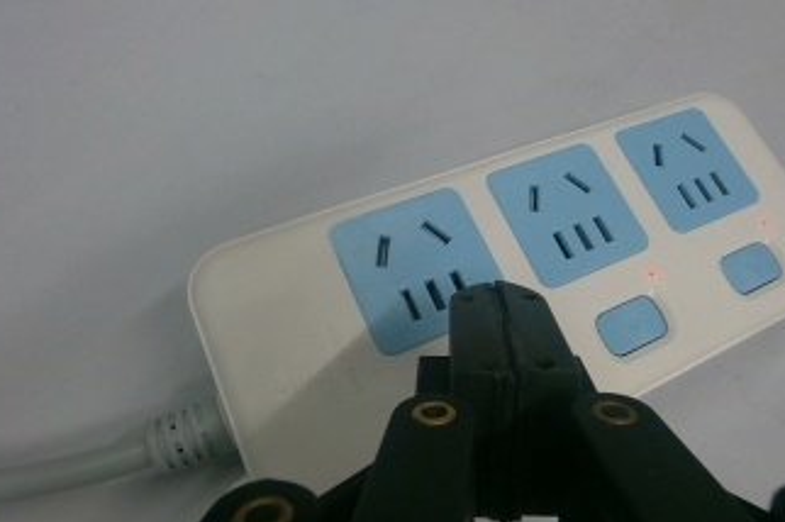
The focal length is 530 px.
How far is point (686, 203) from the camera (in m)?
0.146
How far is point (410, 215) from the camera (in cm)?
12.8
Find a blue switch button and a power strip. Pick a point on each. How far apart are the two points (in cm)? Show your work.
Blue switch button: at (632, 323), depth ~ 13.0 cm
Power strip: at (642, 215), depth ~ 14.1 cm
Gap in the image plane ~ 2.9 cm
Depth gap = 14.1 - 13.0 = 1.1 cm
Total distance = sqrt(gap in the image plane**2 + depth gap**2) = sqrt(2.9**2 + 1.1**2) = 3.1 cm
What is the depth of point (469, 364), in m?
0.080
